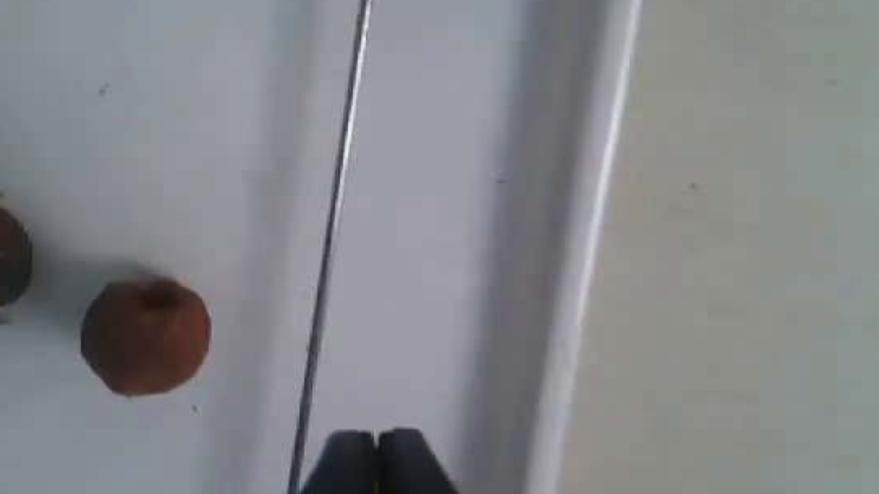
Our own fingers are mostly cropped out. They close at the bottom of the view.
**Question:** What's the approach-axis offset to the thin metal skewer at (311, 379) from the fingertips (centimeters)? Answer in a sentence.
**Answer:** The along-axis distance from the fingertips to the thin metal skewer at (311, 379) works out to 5.8 cm.

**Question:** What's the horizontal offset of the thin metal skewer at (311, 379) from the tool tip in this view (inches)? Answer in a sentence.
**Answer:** The lateral shift required before the jaws line up with the thin metal skewer at (311, 379) is 0.5 in left.

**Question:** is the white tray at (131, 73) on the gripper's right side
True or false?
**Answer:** False.

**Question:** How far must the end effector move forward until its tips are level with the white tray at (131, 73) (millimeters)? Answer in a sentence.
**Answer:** The gripper's remaining advance to be level with the white tray at (131, 73) is 66 mm.

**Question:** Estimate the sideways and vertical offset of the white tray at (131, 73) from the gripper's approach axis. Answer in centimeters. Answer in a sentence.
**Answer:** To line the gripper up with the white tray at (131, 73) in its own frame, it should move 4.9 cm left and 5.4 cm up.

